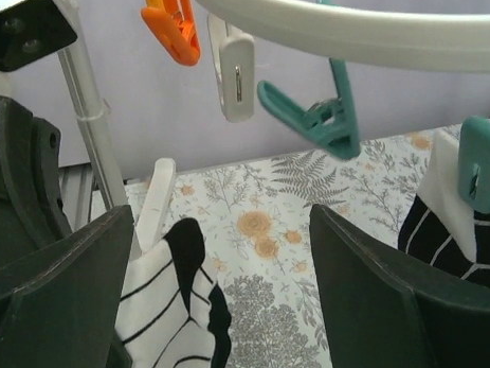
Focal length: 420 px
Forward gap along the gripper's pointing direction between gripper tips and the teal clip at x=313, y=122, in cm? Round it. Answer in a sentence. The approach-axis offset between the TCP and the teal clip at x=313, y=122 is 3 cm.
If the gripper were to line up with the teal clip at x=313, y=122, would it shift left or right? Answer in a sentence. From the hand's current position, the teal clip at x=313, y=122 is to the right.
